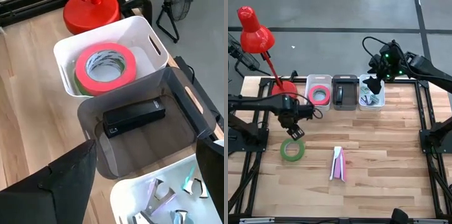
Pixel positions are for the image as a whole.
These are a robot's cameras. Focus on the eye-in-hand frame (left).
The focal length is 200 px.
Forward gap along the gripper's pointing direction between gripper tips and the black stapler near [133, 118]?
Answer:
9.4 in
